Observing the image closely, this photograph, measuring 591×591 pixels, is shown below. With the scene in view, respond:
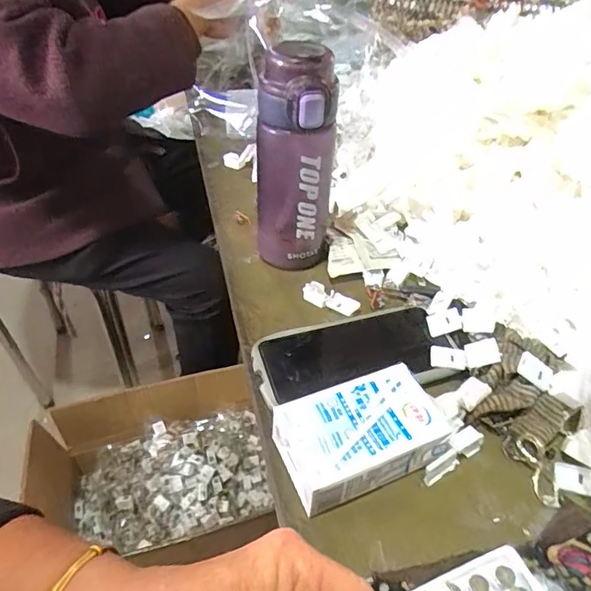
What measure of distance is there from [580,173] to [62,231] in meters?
0.714

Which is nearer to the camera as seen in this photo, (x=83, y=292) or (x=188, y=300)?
(x=188, y=300)

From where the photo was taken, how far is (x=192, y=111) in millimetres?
617

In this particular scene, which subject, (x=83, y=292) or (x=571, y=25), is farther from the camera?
(x=83, y=292)

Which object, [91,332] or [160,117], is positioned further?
[160,117]

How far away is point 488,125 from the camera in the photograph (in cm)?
58.4

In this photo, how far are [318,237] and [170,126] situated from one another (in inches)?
56.39

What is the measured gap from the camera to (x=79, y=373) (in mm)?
1331

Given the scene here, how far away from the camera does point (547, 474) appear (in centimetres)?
34.5

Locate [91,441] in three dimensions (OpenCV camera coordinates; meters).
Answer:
(-0.384, 0.275, 0.915)

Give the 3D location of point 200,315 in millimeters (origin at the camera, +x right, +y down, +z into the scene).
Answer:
(-169, 35, 863)

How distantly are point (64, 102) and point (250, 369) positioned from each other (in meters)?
0.408

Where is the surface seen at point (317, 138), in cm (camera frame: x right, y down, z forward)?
(1.9, -13.3, 41.3)

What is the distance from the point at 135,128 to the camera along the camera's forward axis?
3.457 ft

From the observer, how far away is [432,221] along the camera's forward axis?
1.726 ft

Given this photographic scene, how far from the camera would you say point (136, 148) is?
1000 millimetres

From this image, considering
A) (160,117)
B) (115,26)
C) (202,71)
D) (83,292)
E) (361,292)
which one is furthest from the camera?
(160,117)

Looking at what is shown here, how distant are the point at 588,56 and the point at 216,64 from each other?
1.691ft

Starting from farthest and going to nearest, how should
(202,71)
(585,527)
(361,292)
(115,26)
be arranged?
1. (202,71)
2. (115,26)
3. (361,292)
4. (585,527)

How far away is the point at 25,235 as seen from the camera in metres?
0.756

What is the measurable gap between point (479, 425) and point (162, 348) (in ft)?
3.693

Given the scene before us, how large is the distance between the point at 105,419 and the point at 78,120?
0.542 metres

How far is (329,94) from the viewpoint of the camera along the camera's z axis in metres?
0.396
